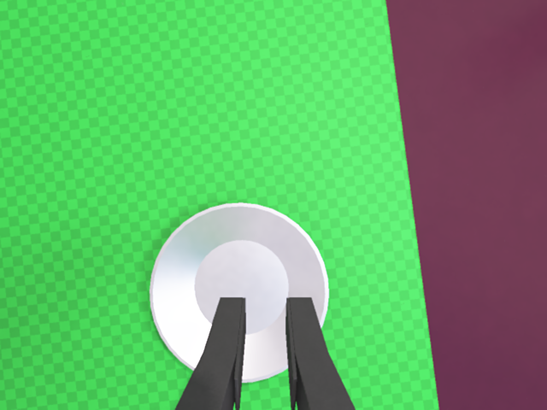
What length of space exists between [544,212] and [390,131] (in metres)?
1.228

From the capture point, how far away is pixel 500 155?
48.07 inches

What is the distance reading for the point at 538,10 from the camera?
123.6 centimetres

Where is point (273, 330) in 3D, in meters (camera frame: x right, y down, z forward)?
(0.000, 0.118, 0.322)

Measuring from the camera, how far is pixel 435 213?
1214mm

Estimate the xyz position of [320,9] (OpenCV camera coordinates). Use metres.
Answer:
(0.047, -0.193, 0.338)

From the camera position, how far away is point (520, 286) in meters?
1.208

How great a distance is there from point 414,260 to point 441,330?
105.8cm

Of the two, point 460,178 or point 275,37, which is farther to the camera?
point 460,178

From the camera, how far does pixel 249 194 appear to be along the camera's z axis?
0.332 meters

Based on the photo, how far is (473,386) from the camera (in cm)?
119.8

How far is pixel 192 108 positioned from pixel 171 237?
12.7 cm

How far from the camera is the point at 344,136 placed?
0.334 meters

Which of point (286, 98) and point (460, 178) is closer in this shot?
point (286, 98)

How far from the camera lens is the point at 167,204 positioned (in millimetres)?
332

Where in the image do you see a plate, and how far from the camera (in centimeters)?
[235,267], 32.6 centimeters

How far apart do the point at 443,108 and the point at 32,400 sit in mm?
1340

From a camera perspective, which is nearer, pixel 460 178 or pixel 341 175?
pixel 341 175
